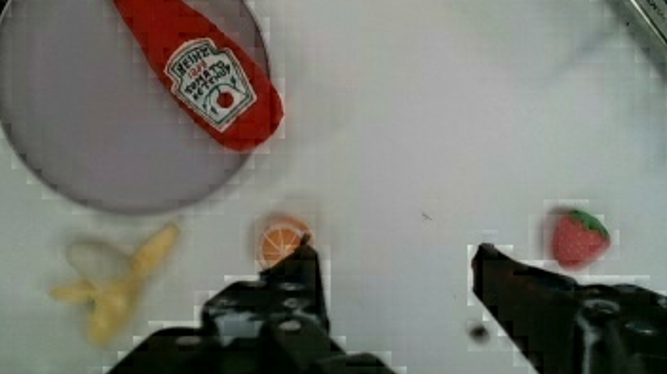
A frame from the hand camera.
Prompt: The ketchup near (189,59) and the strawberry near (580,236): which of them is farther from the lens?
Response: the strawberry

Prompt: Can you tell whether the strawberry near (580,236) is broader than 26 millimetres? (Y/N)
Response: Y

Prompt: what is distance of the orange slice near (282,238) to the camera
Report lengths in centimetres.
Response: 54.6 centimetres

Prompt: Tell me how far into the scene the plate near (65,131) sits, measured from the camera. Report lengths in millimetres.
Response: 533 millimetres

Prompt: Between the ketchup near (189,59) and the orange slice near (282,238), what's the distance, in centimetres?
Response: 18.7 centimetres

